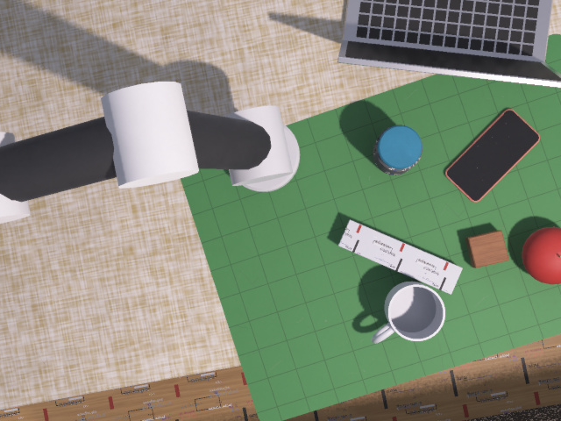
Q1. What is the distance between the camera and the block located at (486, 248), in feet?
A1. 4

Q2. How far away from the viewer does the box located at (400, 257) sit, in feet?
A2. 4

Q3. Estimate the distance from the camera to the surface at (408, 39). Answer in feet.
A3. 4

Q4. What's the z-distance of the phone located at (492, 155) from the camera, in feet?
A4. 4

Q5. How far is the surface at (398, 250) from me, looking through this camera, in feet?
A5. 4

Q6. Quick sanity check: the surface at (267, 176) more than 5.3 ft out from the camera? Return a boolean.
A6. False

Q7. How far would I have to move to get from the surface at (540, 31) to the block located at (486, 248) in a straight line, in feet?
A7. 1

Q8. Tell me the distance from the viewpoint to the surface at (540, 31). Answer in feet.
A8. 4

